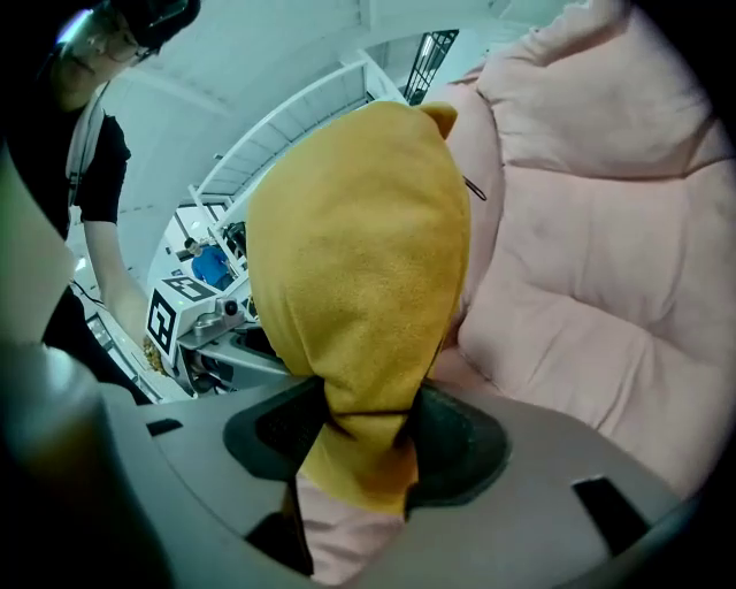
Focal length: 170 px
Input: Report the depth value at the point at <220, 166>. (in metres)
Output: 1.21 m
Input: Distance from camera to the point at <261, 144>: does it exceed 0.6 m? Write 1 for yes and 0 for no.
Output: 1
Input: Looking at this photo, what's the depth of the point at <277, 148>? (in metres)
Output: 1.56 m
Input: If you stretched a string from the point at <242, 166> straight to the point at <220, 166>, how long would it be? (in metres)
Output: 0.29 m
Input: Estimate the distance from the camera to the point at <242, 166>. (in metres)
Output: 1.45 m
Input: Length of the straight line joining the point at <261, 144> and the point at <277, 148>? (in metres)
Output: 0.28 m
